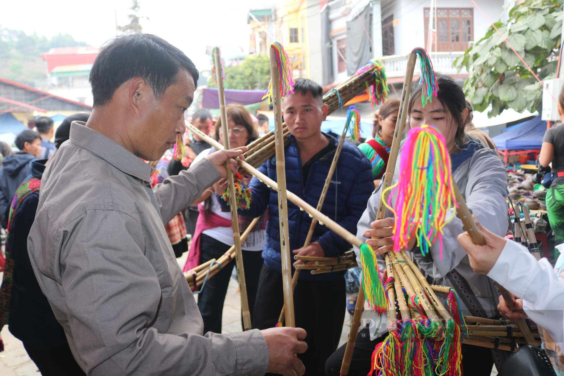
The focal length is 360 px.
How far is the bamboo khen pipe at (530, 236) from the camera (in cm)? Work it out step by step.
Edges: (523, 205), (537, 259)
Real size ≈ 22.0 cm
Size in pixels = sqrt((537 - 523)^2 + (259 - 205)^2) = 56 px
Depth = focal length * real size / size in pixels = 360 * 22.0 / 56 = 141.4 cm
